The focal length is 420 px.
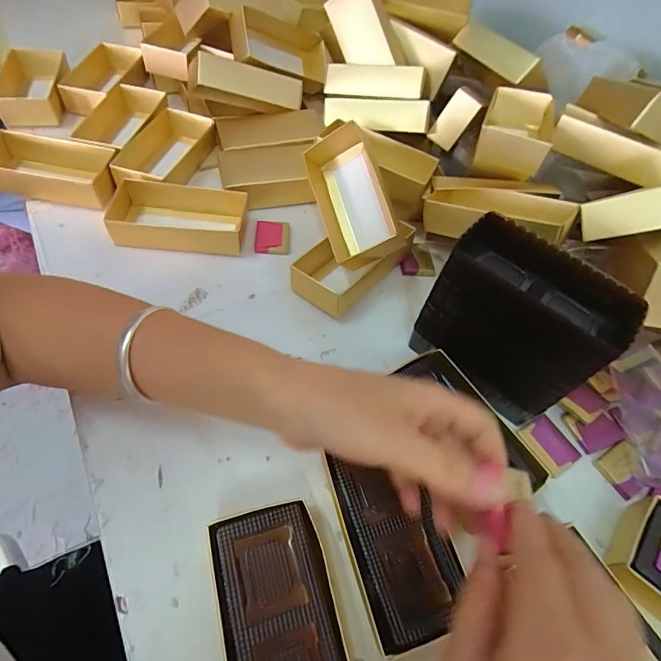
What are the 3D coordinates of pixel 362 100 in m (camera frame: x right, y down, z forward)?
(0.035, -0.256, 0.464)

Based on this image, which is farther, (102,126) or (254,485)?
(102,126)

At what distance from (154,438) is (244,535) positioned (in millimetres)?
100

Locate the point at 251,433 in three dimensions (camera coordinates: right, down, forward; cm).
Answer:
(-5.6, 7.4, 29.8)

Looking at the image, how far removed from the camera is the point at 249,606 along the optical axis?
0.731 feet

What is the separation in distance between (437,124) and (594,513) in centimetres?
39.2

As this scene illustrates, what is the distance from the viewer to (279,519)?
243 mm

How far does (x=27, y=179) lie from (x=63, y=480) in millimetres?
802

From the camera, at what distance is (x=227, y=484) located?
0.28m

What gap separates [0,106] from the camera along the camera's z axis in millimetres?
438

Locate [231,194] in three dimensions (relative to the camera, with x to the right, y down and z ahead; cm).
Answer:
(-9.5, -12.9, 39.7)

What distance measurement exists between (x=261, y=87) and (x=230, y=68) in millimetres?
35

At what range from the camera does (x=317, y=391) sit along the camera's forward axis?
192 mm

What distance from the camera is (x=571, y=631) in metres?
0.13

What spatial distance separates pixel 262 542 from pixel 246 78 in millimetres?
430

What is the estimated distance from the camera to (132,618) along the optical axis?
0.763ft

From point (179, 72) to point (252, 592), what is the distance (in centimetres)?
54.8

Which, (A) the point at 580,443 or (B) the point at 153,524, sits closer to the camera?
(B) the point at 153,524

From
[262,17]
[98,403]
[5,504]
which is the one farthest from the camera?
[5,504]

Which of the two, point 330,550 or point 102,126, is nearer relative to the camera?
point 330,550

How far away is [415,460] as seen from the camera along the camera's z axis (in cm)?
18.4

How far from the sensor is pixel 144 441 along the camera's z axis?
0.951 feet

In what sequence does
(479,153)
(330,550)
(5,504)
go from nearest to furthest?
(330,550)
(479,153)
(5,504)
